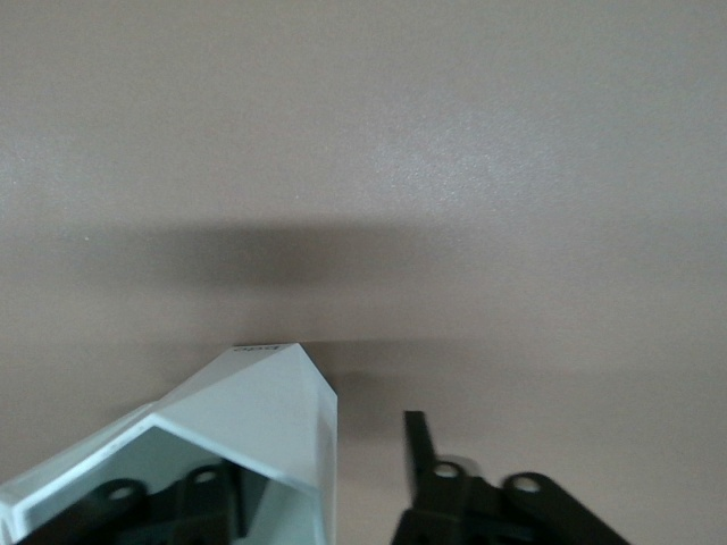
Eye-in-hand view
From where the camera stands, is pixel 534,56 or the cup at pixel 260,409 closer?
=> The cup at pixel 260,409, by the look of it.
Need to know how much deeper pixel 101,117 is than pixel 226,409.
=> Roughly 5.9 centimetres farther from the camera.
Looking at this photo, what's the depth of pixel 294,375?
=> The depth is 16.9 centimetres.
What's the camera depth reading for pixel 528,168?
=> 18.6 centimetres from the camera.
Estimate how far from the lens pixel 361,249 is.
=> I'd say 19.2 centimetres.
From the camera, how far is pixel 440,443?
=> That's 20.4 centimetres.
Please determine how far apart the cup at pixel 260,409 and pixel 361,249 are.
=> Roughly 8.4 centimetres.
